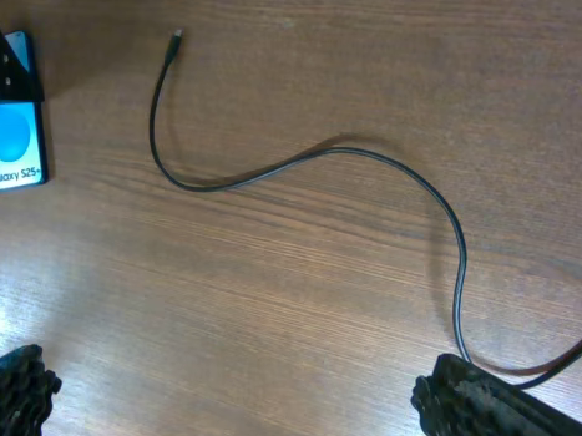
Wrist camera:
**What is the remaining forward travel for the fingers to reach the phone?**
about 340 mm

